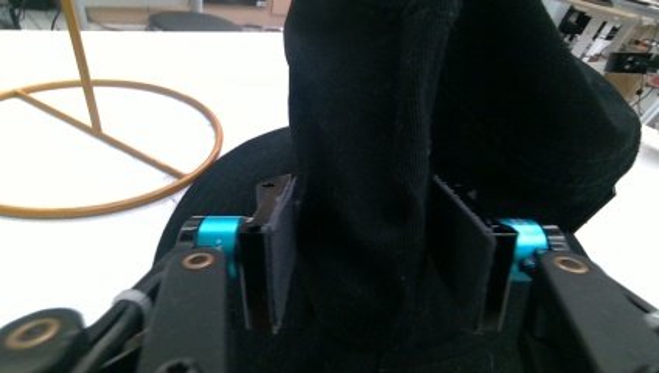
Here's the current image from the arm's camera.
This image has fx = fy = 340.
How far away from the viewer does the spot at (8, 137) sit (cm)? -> 20.6
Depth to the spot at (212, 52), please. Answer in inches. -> 16.0
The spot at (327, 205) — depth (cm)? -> 9.2
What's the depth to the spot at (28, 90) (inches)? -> 9.6
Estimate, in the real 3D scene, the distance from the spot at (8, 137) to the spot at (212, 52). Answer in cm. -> 24.7
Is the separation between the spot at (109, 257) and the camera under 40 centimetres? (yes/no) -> yes
